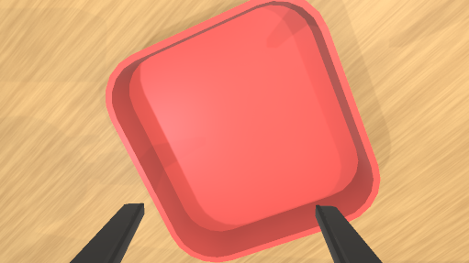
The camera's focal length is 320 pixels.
Which way, and how far, should the hand shift sideways to be centered on the tray at x=244, y=128? (Unit: centimeters) Return JSON. Use signs: + is right. -> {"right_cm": 0.8}
Where is the surface at x=72, y=57 left-right relative to the gripper fingers, and how far? (Unit: centimeters) Return JSON. Use signs: + is right. -> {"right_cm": -11.1}
Does reaching the surface at x=211, y=218 mean moving the hand left or right? Return JSON. -> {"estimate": "left"}
how far ahead of the gripper tips is the surface at x=211, y=218 along its axis
(Unit: centimeters) Return JSON. -> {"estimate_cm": 11.4}
